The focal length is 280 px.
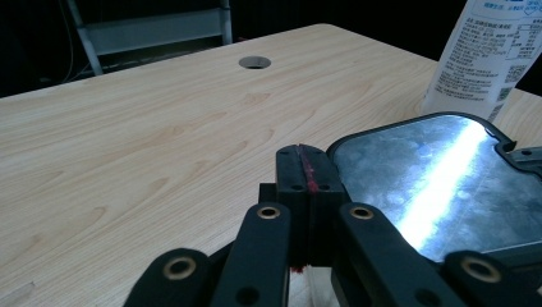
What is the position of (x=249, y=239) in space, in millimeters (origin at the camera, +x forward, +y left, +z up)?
(62, 5, -19)

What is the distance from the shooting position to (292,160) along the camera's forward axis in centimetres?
10.4

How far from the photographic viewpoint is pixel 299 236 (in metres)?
0.082

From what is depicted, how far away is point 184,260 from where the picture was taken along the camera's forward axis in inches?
2.28

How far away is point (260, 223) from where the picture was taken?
6.8cm

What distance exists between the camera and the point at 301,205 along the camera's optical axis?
81mm

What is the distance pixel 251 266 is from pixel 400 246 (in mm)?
32

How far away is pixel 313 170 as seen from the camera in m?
0.092

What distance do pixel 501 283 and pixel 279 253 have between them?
42 mm

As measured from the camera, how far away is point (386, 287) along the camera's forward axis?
1.92 inches

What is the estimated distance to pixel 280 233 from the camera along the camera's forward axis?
0.064 m

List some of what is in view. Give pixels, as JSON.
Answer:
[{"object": "white pouch", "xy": [486, 58]}]

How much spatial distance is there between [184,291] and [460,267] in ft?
0.175

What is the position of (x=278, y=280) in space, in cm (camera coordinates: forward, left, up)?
(5.1, -0.1, -2.3)

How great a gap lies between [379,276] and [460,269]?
1.7cm
